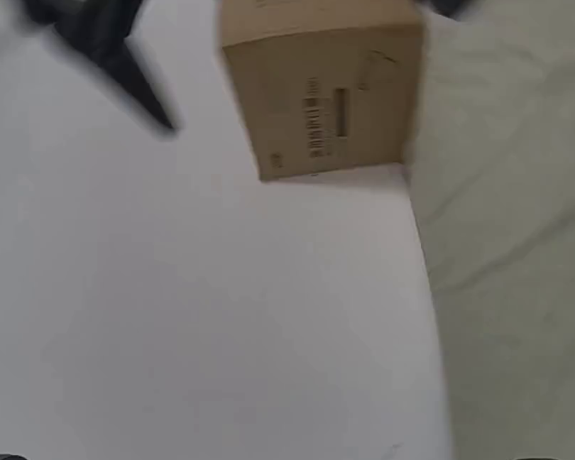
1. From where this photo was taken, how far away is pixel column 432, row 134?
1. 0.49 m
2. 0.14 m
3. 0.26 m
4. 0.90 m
4.
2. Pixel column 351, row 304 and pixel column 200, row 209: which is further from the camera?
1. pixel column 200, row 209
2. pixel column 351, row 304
1.
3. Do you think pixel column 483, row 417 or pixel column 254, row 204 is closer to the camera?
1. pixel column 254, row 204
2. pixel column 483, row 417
2.
